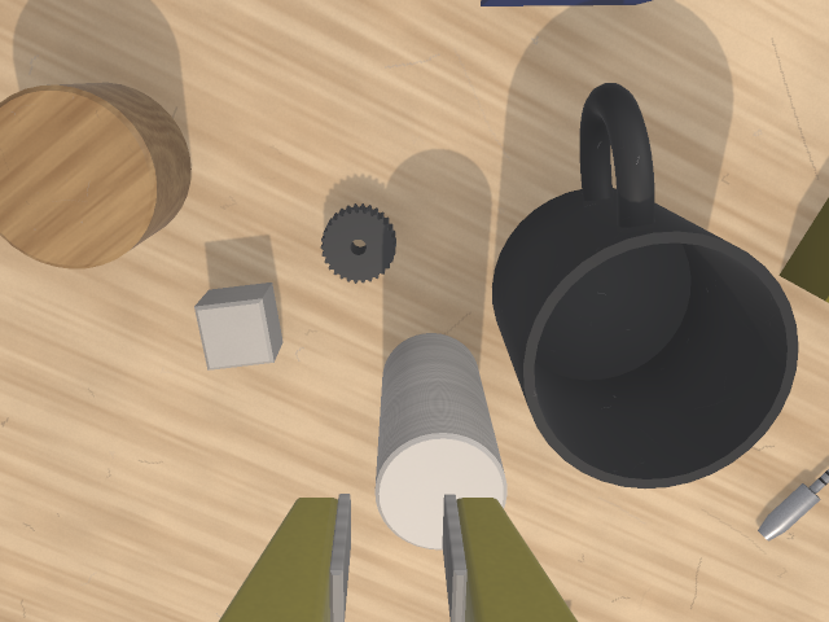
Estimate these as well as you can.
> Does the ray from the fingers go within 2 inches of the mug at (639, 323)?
No.
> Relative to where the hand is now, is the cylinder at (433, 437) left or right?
right
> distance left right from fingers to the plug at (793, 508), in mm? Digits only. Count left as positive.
-155
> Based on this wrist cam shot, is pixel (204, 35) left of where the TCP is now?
Yes.
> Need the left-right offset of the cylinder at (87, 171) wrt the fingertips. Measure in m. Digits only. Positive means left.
0.089
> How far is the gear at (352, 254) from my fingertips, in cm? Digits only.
16.6
